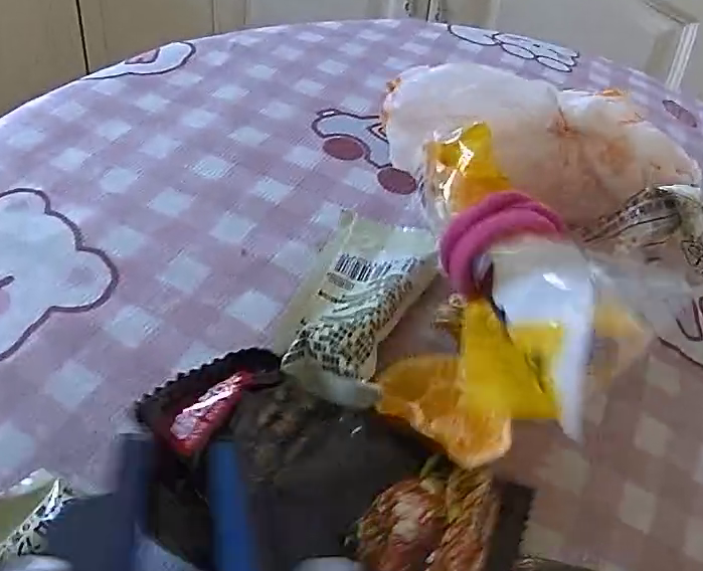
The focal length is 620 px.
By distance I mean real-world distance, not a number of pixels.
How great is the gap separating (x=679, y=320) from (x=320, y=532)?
0.17m

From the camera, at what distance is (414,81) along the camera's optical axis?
182 mm

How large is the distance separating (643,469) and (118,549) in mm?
139

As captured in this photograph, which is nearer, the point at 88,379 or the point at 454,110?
the point at 88,379

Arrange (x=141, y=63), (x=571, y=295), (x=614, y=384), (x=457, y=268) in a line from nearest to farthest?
1. (x=571, y=295)
2. (x=457, y=268)
3. (x=614, y=384)
4. (x=141, y=63)

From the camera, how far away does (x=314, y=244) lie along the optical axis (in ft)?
0.64

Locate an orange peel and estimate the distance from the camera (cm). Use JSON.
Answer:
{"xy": [450, 415], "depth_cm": 13.7}

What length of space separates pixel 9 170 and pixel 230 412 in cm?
14.1

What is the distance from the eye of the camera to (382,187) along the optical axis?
21.9cm

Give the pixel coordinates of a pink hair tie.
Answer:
[490, 237]

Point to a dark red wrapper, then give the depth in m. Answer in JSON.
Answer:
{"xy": [208, 405], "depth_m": 0.126}

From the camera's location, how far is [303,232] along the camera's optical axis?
19.7 centimetres

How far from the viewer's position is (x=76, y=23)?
120.2 centimetres

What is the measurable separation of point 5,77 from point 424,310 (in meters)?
1.26

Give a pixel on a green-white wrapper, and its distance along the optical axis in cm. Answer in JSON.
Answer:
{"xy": [7, 526], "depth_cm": 11.4}

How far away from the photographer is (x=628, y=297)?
0.13m

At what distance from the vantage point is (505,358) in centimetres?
13.8

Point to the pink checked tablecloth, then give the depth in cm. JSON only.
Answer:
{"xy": [77, 167], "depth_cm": 20.5}

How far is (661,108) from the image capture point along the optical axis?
0.31 meters

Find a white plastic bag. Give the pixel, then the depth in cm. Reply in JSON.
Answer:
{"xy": [540, 127], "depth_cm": 17.4}

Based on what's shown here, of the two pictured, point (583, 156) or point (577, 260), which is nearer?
point (577, 260)

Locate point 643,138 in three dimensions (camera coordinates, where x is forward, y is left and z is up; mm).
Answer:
(191, -102, 48)

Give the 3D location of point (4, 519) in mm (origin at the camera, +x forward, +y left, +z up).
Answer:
(115, 75, -53)
